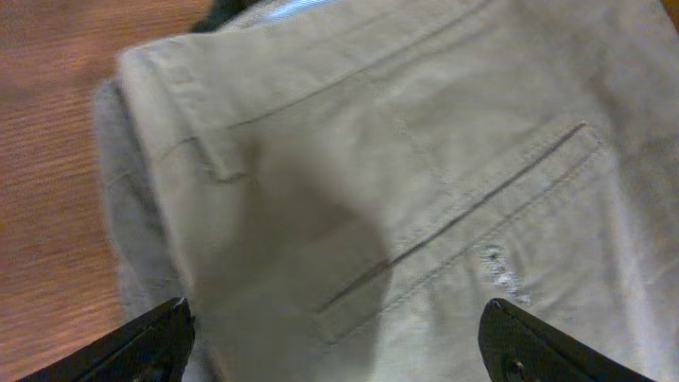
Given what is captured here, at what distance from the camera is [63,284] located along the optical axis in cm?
15.0

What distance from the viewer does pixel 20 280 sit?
0.147m

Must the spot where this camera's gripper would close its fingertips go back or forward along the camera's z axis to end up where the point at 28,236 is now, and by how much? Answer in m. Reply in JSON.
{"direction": "forward", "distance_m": 0.057}

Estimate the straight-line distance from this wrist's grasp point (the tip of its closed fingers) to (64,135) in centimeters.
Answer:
16.1

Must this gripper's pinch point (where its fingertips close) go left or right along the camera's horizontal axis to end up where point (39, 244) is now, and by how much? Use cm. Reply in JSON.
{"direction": "left", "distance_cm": 13.2}

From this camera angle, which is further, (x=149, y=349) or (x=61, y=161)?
(x=61, y=161)

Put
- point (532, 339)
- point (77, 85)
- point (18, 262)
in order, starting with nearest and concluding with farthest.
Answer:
point (532, 339) < point (18, 262) < point (77, 85)

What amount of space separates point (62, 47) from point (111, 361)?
0.601ft

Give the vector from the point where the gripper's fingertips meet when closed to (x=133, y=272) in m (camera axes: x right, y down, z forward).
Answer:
(-0.092, 0.003, 0.061)

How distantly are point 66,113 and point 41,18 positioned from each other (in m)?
0.055

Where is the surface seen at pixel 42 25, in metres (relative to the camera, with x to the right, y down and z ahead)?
(-0.151, -0.084, 0.175)

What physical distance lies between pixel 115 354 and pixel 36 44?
0.613 ft

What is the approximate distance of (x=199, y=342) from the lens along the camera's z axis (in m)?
0.143

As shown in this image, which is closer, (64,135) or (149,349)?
(149,349)

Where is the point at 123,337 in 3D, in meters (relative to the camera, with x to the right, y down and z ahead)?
(-0.043, 0.030, 0.069)

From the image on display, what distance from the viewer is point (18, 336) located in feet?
0.466

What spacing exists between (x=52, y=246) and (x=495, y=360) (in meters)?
0.181

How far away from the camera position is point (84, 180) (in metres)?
0.162

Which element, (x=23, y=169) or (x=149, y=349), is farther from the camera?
(x=23, y=169)

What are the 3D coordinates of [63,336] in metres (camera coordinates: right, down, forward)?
(-0.117, 0.063, 0.146)

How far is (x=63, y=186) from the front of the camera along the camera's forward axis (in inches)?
6.28

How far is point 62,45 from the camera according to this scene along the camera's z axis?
0.575 feet

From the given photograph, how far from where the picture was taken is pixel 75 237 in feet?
0.511

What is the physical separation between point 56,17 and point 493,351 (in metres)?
0.246

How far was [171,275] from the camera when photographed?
0.155 metres

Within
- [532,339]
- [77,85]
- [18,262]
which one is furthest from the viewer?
[77,85]
